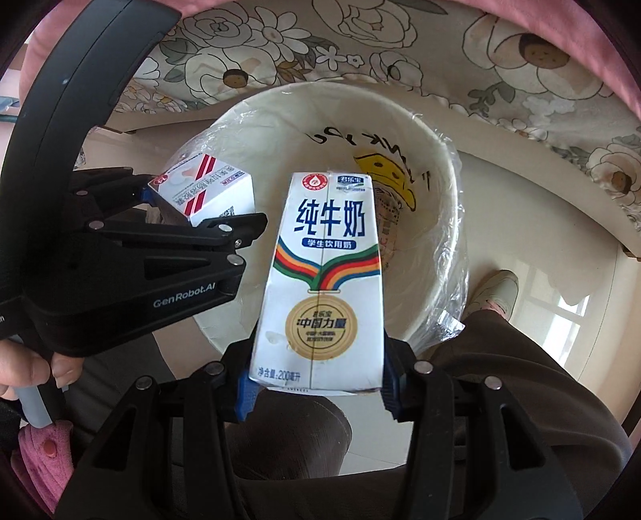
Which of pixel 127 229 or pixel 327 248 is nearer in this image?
pixel 127 229

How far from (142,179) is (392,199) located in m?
0.256

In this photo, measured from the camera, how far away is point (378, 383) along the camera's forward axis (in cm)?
7.4

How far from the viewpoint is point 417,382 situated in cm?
6.9

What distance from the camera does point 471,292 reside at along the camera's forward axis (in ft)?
1.234

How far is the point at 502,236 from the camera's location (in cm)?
35.3

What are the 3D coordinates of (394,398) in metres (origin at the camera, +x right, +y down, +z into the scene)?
(0.024, 0.044, 0.067)

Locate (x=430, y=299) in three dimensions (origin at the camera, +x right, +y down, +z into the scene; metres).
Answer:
(0.063, 0.021, 0.128)

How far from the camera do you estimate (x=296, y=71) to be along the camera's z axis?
0.156m

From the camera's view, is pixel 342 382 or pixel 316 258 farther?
pixel 316 258

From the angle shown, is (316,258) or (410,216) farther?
(410,216)

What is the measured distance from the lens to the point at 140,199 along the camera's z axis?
4.72 inches

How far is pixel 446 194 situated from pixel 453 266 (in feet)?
0.145

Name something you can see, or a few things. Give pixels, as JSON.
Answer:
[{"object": "pink quilt", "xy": [580, 36]}]

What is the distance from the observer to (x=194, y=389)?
6.1cm

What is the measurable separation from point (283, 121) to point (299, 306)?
184 millimetres

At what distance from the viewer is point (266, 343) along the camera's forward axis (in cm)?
8.5

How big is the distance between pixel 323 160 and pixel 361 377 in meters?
0.264
